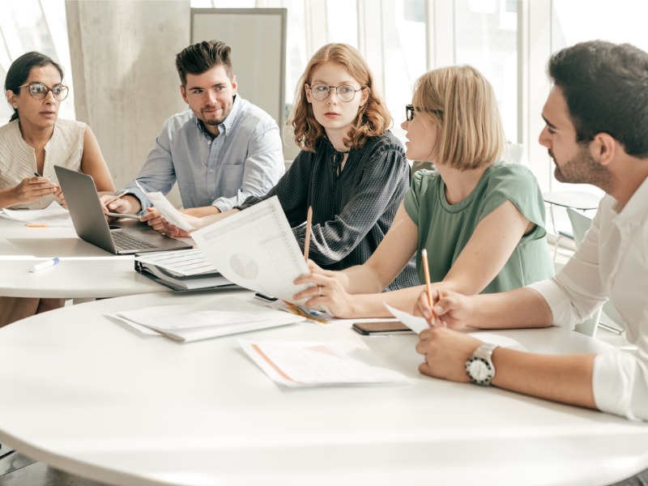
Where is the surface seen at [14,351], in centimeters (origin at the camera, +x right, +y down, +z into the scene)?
(-62, 22, 150)

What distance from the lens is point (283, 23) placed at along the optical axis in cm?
697

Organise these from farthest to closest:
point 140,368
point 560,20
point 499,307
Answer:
1. point 560,20
2. point 499,307
3. point 140,368

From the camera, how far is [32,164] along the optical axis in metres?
3.65

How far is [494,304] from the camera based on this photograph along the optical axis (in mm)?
1702

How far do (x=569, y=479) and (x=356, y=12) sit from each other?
27.4ft

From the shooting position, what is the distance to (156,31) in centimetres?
670

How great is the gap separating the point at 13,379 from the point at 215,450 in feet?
1.59

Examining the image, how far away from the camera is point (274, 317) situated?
1.73 m

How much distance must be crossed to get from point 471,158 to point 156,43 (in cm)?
524

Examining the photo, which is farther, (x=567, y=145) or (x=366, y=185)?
(x=366, y=185)

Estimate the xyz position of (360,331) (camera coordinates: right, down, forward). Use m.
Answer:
(0.08, 0.20, 1.66)

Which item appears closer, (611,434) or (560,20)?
(611,434)

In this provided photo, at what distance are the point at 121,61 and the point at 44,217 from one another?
3.79 m

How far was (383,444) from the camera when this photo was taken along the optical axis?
3.65ft

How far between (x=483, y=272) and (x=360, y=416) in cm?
79

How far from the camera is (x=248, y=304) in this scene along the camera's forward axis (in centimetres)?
186

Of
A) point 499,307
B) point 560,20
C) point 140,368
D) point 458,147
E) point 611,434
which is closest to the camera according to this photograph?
point 611,434

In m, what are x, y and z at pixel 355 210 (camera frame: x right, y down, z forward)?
(0.10, -0.11, 2.48)

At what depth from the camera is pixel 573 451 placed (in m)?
1.11

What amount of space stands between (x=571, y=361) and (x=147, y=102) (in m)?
5.96

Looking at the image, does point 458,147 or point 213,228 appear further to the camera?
point 458,147

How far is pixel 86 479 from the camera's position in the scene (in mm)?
2652
